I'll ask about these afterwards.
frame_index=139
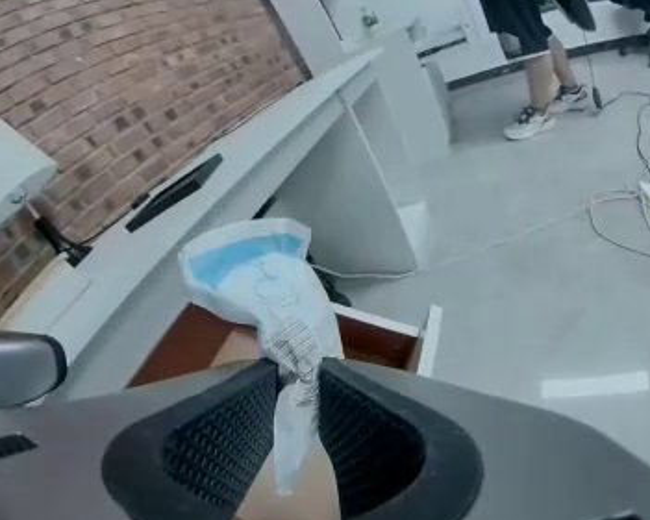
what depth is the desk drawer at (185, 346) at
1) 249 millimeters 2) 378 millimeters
2)
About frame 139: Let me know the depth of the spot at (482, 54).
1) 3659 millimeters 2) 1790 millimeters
2)
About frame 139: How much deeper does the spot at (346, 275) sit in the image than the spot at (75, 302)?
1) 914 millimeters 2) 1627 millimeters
1)
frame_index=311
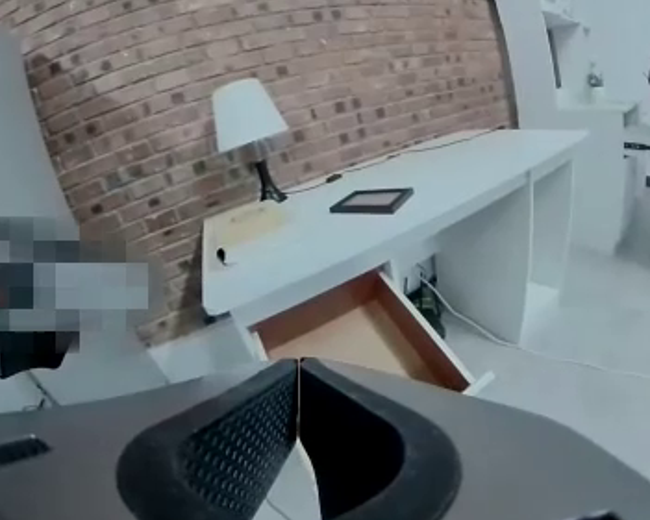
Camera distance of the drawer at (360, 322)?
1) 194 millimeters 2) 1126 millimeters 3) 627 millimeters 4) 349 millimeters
3)
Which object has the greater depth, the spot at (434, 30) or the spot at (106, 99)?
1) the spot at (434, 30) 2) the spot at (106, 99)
1)
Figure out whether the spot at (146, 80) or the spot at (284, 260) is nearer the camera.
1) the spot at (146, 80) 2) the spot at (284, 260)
2)
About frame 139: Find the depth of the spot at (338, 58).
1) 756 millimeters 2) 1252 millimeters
2)
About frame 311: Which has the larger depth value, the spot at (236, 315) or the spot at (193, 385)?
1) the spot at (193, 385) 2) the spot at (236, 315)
2)
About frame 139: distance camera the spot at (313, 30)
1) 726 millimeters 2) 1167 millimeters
2)
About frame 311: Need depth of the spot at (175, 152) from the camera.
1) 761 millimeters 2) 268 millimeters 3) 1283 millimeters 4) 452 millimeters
1)
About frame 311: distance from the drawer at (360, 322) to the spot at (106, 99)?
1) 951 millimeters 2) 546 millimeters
1)
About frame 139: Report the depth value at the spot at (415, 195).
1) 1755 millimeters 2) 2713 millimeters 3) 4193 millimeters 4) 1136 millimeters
4)
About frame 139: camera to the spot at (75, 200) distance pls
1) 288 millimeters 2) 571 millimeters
2)
